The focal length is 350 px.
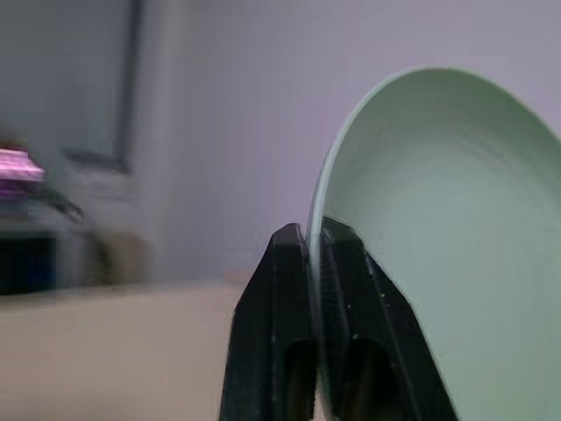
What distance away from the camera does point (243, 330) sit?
62mm

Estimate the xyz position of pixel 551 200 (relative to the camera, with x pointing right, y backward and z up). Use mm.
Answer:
(134, -164, 5)

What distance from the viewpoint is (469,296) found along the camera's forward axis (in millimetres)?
132

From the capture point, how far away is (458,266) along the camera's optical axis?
0.438 ft

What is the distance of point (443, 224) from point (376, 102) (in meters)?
0.06

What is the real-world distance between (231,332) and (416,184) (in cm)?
10.0

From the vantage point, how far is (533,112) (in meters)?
0.15

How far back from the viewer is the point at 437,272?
0.416 feet

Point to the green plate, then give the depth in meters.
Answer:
(446,236), 0.135 meters

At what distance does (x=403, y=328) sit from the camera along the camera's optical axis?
2.46 inches

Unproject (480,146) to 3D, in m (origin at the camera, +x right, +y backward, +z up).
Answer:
(0.092, -0.152, 0.029)

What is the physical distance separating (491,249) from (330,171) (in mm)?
101

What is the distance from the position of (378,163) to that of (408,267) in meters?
0.04

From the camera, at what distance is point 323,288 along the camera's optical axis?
0.07 metres

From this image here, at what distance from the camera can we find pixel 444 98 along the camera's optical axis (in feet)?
0.44
